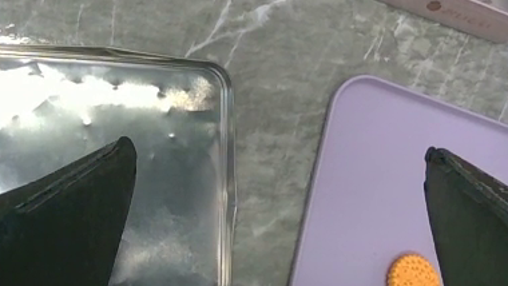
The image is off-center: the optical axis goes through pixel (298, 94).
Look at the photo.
Prompt: Assuming camera axes x right, y down, z forward, what's the position vector of the orange cookie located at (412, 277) with respect to the gripper fingertips, in millimetres?
Response: (99, 133, 280)

